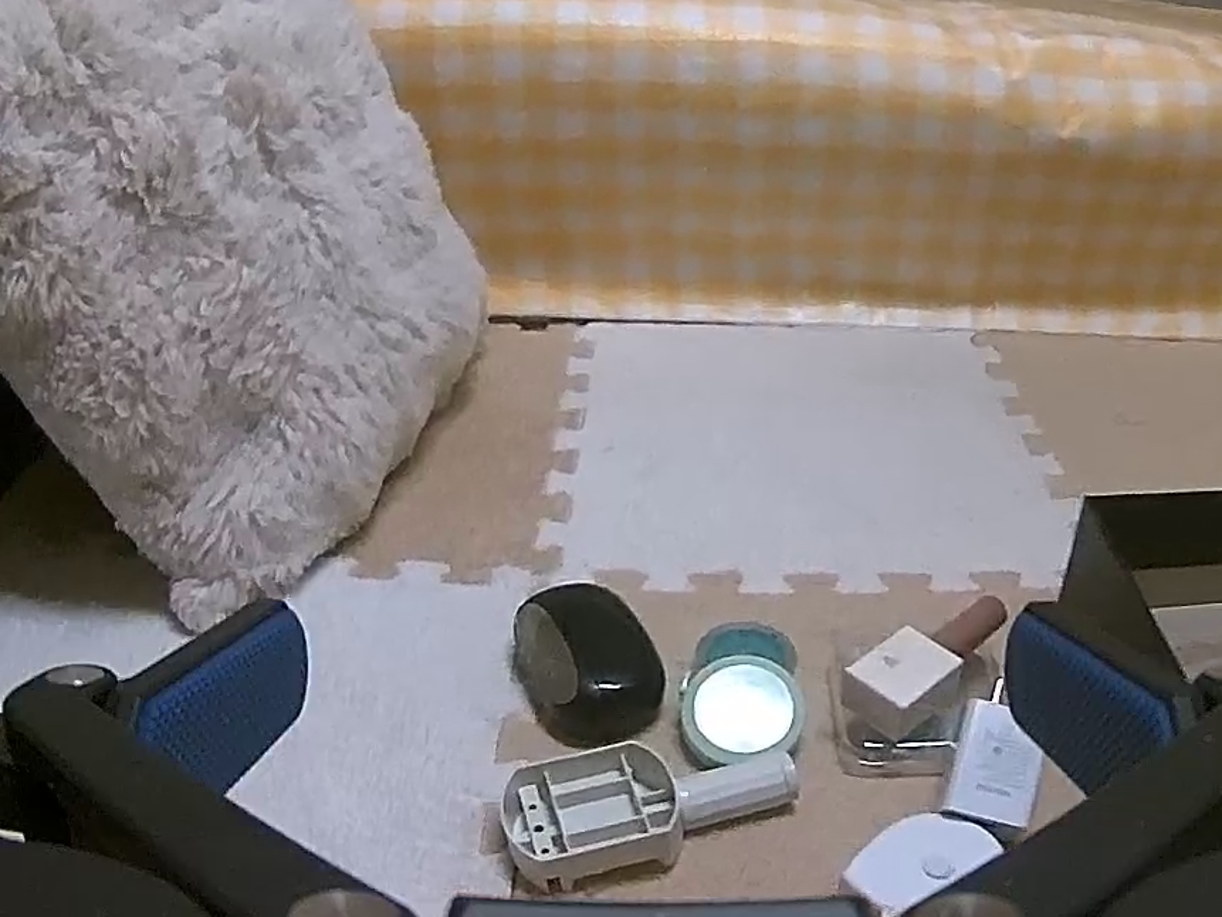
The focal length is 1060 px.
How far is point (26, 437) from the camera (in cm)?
56.0
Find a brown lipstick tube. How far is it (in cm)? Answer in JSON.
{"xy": [970, 621], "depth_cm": 42.2}
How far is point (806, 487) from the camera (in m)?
0.575
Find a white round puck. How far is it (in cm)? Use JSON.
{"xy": [927, 859], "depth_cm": 33.3}
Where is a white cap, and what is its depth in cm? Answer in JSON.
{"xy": [896, 690], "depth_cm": 38.3}
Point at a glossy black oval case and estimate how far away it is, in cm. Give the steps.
Location: (589, 663)
Edge pixels: (525, 697), (648, 632)
Size in the image = sqrt((648 - 525)^2 + (697 - 632)^2) = 139 px
True size ≈ 5.7 cm
Depth = focal length * true size / size in the image = 1060 * 5.7 / 139 = 43.5 cm
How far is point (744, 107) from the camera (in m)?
0.664
